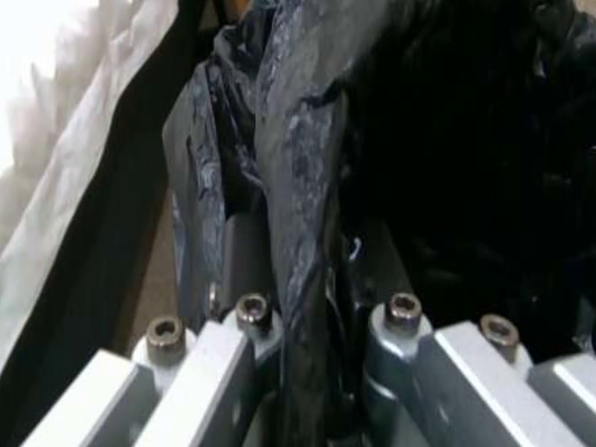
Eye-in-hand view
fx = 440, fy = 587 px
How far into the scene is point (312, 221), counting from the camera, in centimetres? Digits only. 9.2
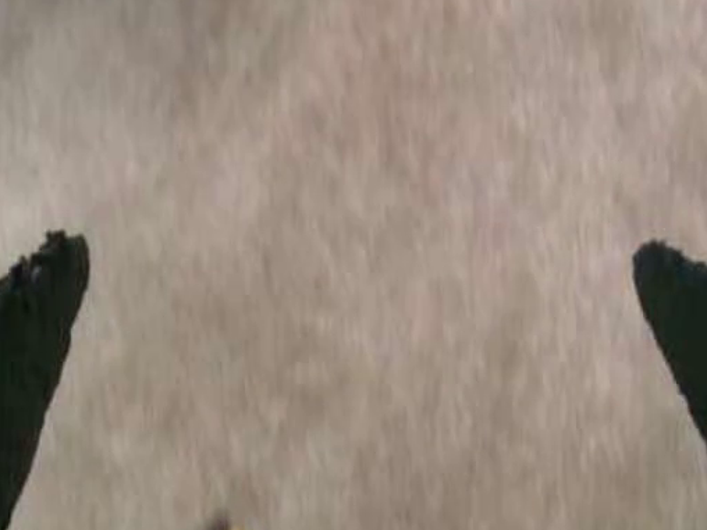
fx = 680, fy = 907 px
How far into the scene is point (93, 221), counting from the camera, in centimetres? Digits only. 33.7
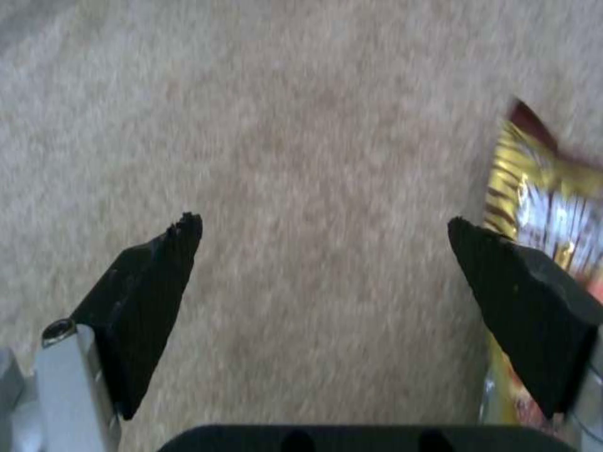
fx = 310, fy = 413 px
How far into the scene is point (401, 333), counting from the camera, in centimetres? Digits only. 12.9
